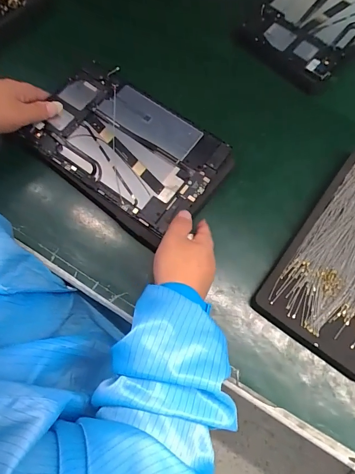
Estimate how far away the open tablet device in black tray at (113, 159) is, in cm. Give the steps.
Endpoints: (60, 89), (202, 208)
True size ~ 23.7 cm
Size in the image = sqrt((202 - 60)**2 + (208 - 89)**2) = 185 px
Focal length ~ 330 px
Distance from the camera = focal length * true size / size in the image = 330 * 23.7 / 185 = 42.3 cm
